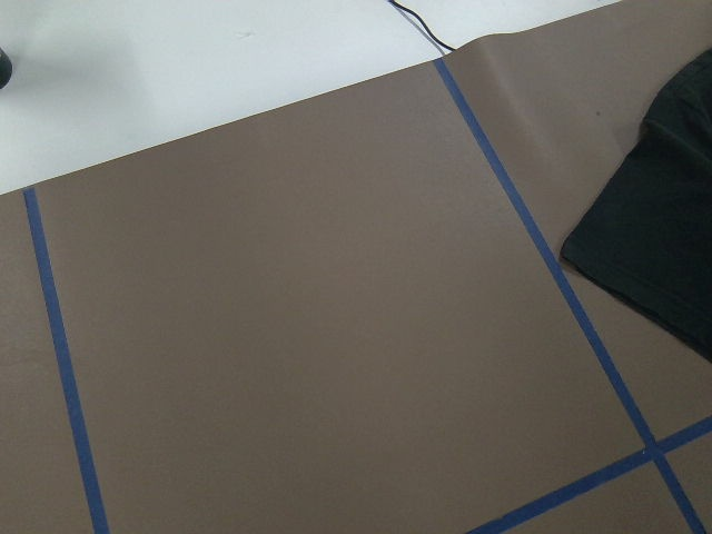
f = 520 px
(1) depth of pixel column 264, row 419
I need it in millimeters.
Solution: ~399 millimeters
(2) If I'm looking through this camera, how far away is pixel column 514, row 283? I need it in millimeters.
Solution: ~442 millimeters
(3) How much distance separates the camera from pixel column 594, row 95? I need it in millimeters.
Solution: ~511 millimeters
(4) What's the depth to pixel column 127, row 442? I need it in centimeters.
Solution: ~39.1 centimeters
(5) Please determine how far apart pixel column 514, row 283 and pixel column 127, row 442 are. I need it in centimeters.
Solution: ~33.4 centimeters
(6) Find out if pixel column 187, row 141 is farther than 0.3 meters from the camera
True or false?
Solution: true
